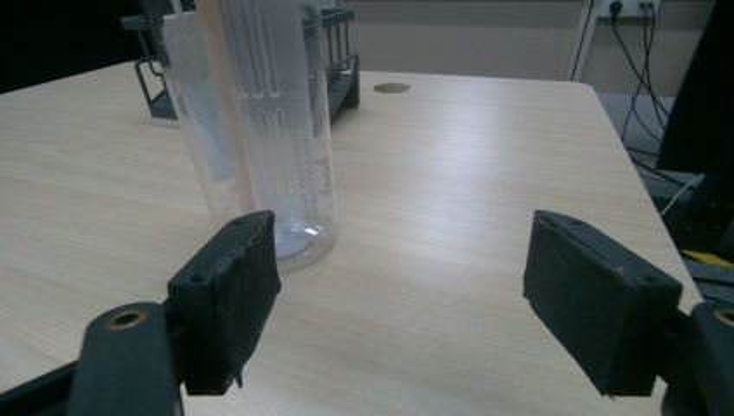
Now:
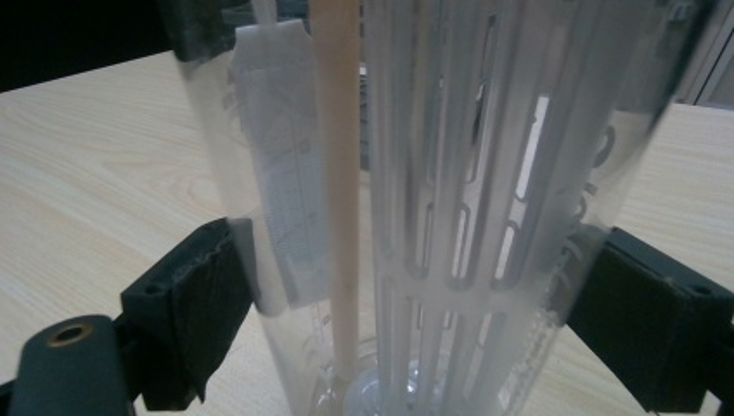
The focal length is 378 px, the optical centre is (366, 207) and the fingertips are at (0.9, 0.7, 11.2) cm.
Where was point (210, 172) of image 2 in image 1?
[150, 146]
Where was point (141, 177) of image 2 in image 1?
[92, 155]
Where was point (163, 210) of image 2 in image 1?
[116, 171]
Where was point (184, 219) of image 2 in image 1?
[134, 173]
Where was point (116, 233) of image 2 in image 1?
[82, 186]
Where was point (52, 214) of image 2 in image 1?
[25, 182]
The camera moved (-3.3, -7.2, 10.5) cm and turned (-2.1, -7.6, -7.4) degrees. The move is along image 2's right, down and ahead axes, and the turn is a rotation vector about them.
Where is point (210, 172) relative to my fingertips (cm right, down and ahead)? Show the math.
Same point in image 1: (150, 146)
Lens distortion: small
With the camera's turn undone = (150, 146) rotated by (2.1, 7.6, 7.4) degrees = (220, 113)
Disparity in y = 113 - 172 = -59 px
Pixels from centre = 113 - 207 = -94 px
Depth = (focal length * move down - pixels from centre * move ahead) / disparity = (378 * (-7.2) - (-94) * 10.5) / (-59) = (-2721.6 - (-987)) / (-59) = -1734.6 / (-59) = 29.4 cm
Right of the camera = (x - centre x) * depth / focal length = (210 - 366) * 29.4 / 378 = -12.1 cm
Down from the camera = (y - centre y) * depth / focal length = (172 - 207) * 29.4 / 378 = -2.7 cm
Offset = (right, down, depth) - fingertips = (-12.1, -2.7, 29.4) - (0.9, 0.7, 11.2) = (-13.0, -3.4, 18.2) cm
Between the fingers? no
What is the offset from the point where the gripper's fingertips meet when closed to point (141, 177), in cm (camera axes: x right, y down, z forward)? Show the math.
Same point in image 1: (92, 155)
Lens distortion: small
With the camera's turn undone = (92, 155) rotated by (2.1, 7.6, 7.4) degrees = (169, 116)
Disparity in y = 116 - 177 = -61 px
Pixels from centre = 116 - 207 = -91 px
Depth = (focal length * move down - pixels from centre * move ahead) / disparity = (378 * (-7.2) - (-91) * 10.5) / (-61) = (-2721.6 - (-955.5)) / (-61) = -1766.1 / (-61) = 29.0 cm
Right of the camera ≈ -17.5 cm
Down from the camera ≈ -2.3 cm
Offset = (right, down, depth) - fingertips = (-17.5, -2.3, 29.0) - (0.9, 0.7, 11.2) = (-18.4, -3.0, 17.8) cm
Between the fingers? no
